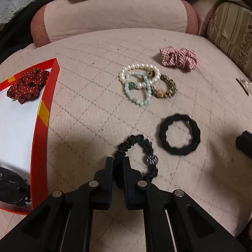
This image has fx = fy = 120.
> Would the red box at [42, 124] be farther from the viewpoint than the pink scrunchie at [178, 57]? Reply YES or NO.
NO
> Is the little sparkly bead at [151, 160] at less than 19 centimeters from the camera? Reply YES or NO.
YES
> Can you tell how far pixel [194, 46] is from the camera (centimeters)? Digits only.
29.0
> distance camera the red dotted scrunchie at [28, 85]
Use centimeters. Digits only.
14.2
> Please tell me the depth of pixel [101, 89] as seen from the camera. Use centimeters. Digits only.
17.7
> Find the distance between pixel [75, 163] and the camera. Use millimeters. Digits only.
121
